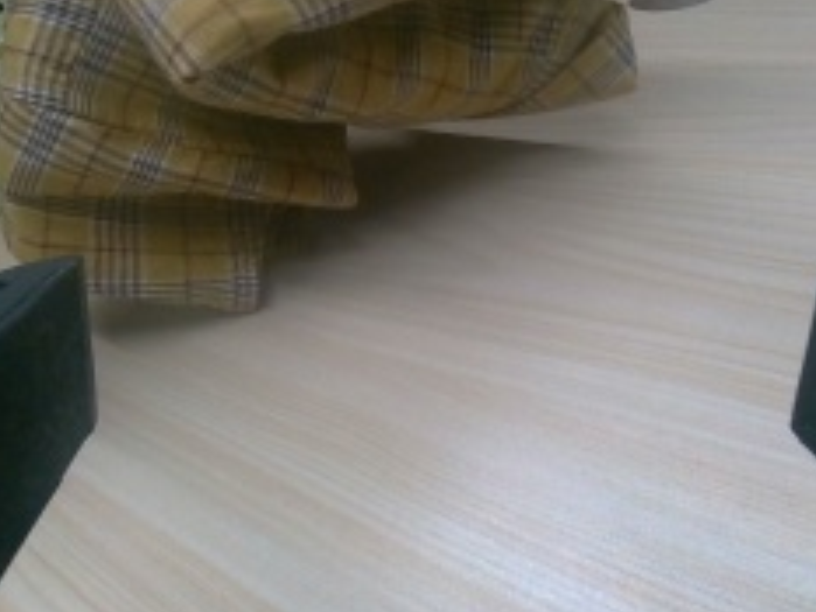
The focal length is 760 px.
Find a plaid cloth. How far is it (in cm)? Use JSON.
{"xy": [299, 1], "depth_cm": 20.8}
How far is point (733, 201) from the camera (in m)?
0.265
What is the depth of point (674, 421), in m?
0.191
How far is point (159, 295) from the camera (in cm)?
26.8
